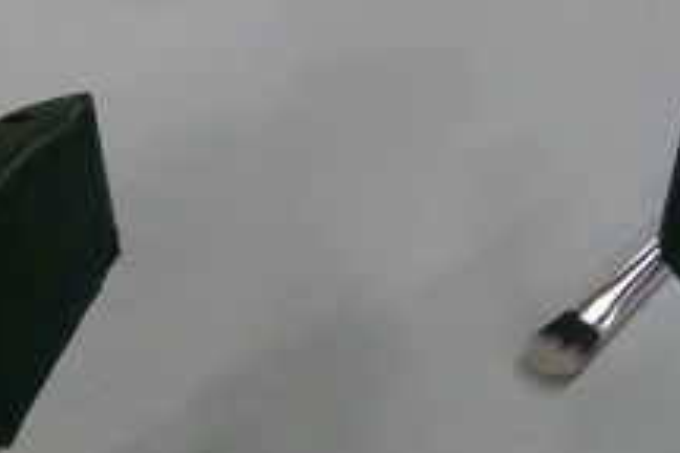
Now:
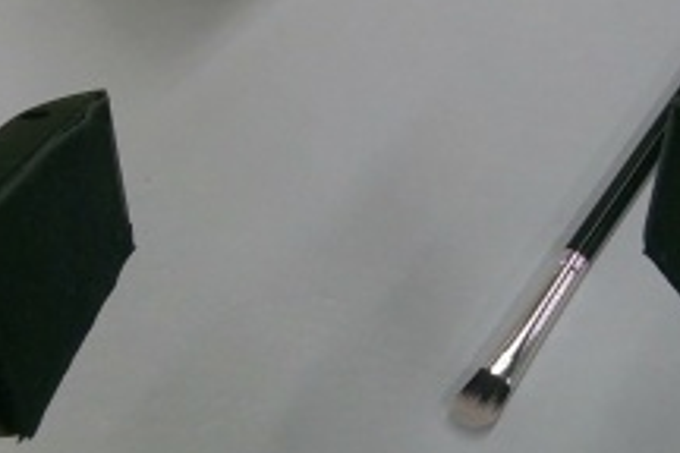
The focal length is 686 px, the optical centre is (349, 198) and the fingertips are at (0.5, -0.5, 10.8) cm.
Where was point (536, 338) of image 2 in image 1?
[641, 287]
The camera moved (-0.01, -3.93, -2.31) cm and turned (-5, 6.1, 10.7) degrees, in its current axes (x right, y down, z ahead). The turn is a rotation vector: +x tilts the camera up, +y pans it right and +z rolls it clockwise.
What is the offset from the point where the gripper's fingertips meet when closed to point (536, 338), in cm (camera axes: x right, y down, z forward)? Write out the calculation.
Match in image 1: (641, 287)
Lens distortion: small
Corrected for the turn = (641, 287) rotated by (5, -6.1, -10.7) degrees = (563, 178)
Parallax in y = 178 - 338 = -160 px
Pixels from centre = 178 - 198 = -20 px
Depth = (focal length * move down - pixels from centre * move ahead) / parallax = (686 * (-3.93) - (-20) * (-2.31)) / (-160) = (-2695.98 - 46.2) / (-160) = -2742.18 / (-160) = 17.1 cm
Right of the camera = (x - centre x) * depth / focal length = (536 - 349) * 17.1 / 686 = 4.7 cm
Down from the camera = (y - centre y) * depth / focal length = (338 - 198) * 17.1 / 686 = 3.5 cm
From the fingertips = (right, down, depth) - fingertips = (4.7, 3.5, 17.1) - (0.5, -0.5, 10.8) = (4.2, 4.0, 6.3) cm
Is that point where the fingertips would close? no
